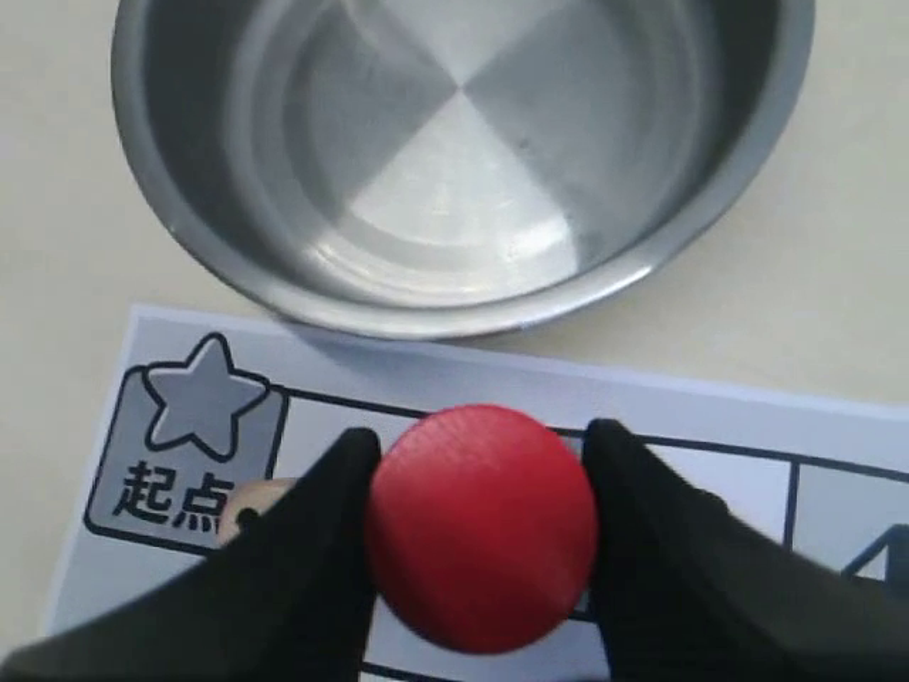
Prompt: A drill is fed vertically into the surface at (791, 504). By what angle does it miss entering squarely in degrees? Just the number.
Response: 1

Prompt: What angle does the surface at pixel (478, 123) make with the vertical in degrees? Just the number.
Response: 90

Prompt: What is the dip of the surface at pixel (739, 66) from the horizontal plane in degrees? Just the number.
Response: 81

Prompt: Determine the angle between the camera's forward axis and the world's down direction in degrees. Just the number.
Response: 15

